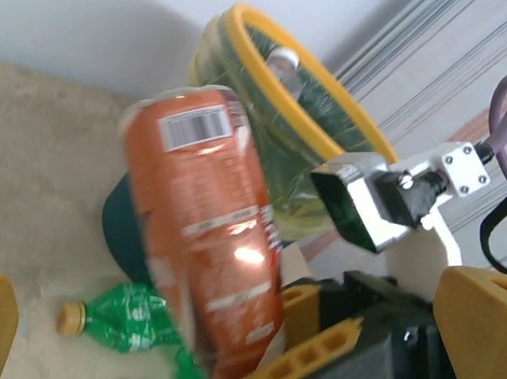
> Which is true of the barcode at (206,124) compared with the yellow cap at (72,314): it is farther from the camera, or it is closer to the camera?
Closer.
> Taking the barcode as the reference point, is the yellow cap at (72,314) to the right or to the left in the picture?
Left.
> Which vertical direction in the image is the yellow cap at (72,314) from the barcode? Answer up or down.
Down.
